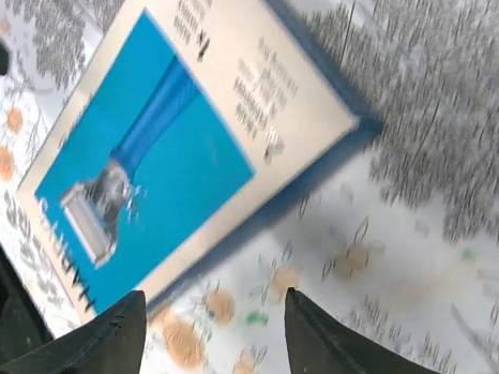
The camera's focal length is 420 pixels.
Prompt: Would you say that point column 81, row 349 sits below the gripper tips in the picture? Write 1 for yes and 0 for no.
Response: 1.

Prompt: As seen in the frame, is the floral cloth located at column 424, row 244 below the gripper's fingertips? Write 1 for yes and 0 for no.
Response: 0.

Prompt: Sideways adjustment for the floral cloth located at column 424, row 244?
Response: Maybe 8.1 centimeters right.

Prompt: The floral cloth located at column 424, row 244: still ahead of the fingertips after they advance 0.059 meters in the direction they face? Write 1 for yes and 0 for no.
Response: 0

